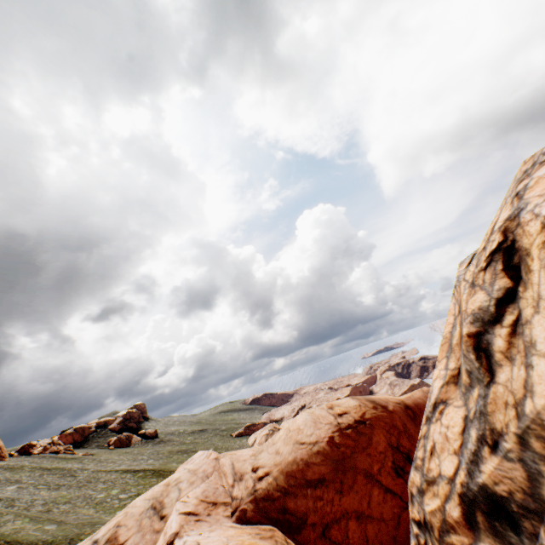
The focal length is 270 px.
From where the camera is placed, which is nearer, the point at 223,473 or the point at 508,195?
the point at 508,195

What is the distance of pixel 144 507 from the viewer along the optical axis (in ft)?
44.3

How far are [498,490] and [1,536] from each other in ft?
108

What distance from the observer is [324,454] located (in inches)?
512

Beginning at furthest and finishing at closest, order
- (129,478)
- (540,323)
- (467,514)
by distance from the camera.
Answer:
(129,478) → (467,514) → (540,323)

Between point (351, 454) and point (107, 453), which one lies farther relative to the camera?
point (107, 453)

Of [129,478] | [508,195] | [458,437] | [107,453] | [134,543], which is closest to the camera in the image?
[458,437]

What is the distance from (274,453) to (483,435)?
10.9 meters

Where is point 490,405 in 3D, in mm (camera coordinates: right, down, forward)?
(5248, 3202, 6547)

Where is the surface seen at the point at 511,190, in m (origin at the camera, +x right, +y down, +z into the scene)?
(7.09, -2.44, 8.09)

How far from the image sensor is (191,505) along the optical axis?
12.4 m

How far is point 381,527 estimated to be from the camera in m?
11.4

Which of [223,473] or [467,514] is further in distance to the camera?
[223,473]

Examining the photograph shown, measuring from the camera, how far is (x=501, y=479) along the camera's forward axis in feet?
19.0

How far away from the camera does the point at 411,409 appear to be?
15438mm

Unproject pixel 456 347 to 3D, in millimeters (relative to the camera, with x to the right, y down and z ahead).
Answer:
(5936, 2399, 8773)

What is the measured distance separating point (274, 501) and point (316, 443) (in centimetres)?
306

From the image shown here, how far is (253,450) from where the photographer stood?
17.0 m

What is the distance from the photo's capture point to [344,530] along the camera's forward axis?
11.4 metres

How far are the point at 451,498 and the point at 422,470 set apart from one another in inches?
50.4

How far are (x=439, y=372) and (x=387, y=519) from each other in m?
7.59

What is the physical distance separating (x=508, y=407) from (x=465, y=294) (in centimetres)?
324

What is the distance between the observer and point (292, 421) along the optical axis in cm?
1575
